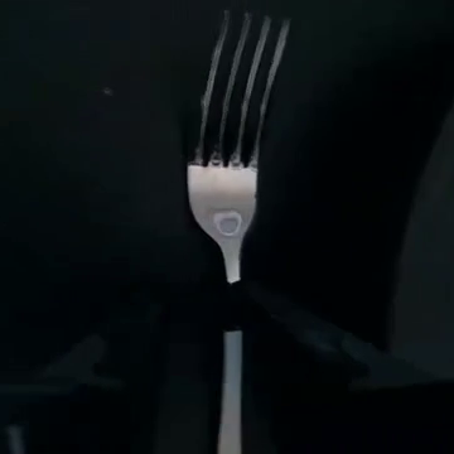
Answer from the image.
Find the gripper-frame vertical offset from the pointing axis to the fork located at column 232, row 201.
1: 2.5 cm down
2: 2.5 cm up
2
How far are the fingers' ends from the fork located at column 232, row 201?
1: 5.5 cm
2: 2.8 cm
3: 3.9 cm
2
